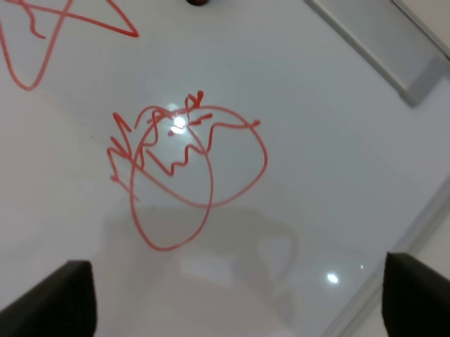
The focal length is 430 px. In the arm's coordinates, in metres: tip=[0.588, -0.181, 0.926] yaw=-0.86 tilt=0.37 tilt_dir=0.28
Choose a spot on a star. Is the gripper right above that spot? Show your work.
Star: pixel (42, 36)
Spot straight below the gripper: (179, 194)
Error right in the image ~ -0.088 m
Error up in the image ~ 0.105 m
Image right, in the arm's axes = (cos(yaw), sin(yaw)) = (cos(-0.86), sin(-0.86)) = (0.652, -0.758)
Image up, in the arm's axes = (-sin(yaw), cos(yaw)) = (0.758, 0.652)
Move = error right * image right + error up * image up = -0.088 * (0.652, -0.758) + 0.105 * (0.758, 0.652) = (0.022, 0.135) m
New position = tip + move = (0.588, -0.181) + (0.022, 0.135) = (0.610, -0.046) m
Distance to move = sqrt(0.022**2 + 0.135**2) = 0.137 m
Lined up (within 0.02 m)? 0.137 >= 0.02, so no
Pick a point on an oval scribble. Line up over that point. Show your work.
Oval scribble: pixel (186, 169)
Spot straight below the gripper: (179, 194)
Error right in the image ~ 0.005 m
Error up in the image ~ 0.018 m
Image right, in the arm's axes = (cos(yaw), sin(yaw)) = (cos(-0.86), sin(-0.86)) = (0.652, -0.758)
Image up, in the arm's axes = (-sin(yaw), cos(yaw)) = (0.758, 0.652)
Move = error right * image right + error up * image up = 0.005 * (0.652, -0.758) + 0.018 * (0.758, 0.652) = (0.017, 0.008) m
New position = tip + move = (0.588, -0.181) + (0.017, 0.008) = (0.605, -0.173) m
Distance to move = sqrt(0.017**2 + 0.008**2) = 0.019 m
Lined up already (within 0.02 m)? 0.019 < 0.02, so yes
